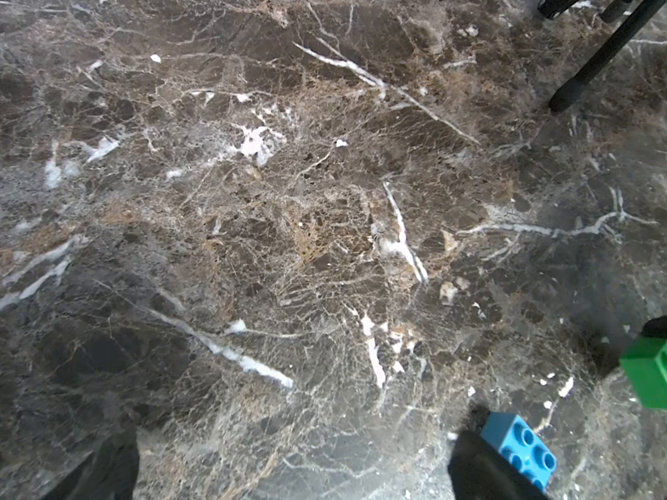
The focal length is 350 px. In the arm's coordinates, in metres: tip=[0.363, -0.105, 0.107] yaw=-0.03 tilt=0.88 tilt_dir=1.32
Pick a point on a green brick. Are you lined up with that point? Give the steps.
Green brick: pixel (665, 365)
Spot straight below the gripper: (240, 425)
Offset right in the picture: about 0.255 m
Offset up in the picture: about 0.030 m
Picture right, in the arm's axes = (cos(yaw), sin(yaw)) = (cos(-0.03), sin(-0.03)) = (1.000, -0.030)
Picture up, in the arm's axes = (-sin(yaw), cos(yaw)) = (0.030, 1.000)
Move = offset right * picture right + offset up * picture up = 0.255 * (1.000, -0.030) + 0.030 * (0.030, 1.000) = (0.256, 0.022) m
Target = tip + move = (0.363, -0.105) + (0.256, 0.022) = (0.619, -0.083) m
Length of the move = sqrt(0.256^2 + 0.022^2) = 0.257 m
Lined up (within 0.02 m)? 0.257 >= 0.02, so no
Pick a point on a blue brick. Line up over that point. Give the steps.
Blue brick: pixel (509, 434)
Spot straight below the gripper: (240, 425)
Offset right in the picture: about 0.148 m
Offset up in the picture: about -0.006 m
Picture right, in the arm's axes = (cos(yaw), sin(yaw)) = (cos(-0.03), sin(-0.03)) = (1.000, -0.030)
Picture up, in the arm's axes = (-sin(yaw), cos(yaw)) = (0.030, 1.000)
Move = offset right * picture right + offset up * picture up = 0.148 * (1.000, -0.030) + (-0.006) * (0.030, 1.000) = (0.148, -0.010) m
Target = tip + move = (0.363, -0.105) + (0.148, -0.010) = (0.511, -0.115) m
Length of the move = sqrt(0.148^2 + (-0.010)^2) = 0.148 m
Lined up before the move (within 0.02 m)? 0.148 >= 0.02, so no
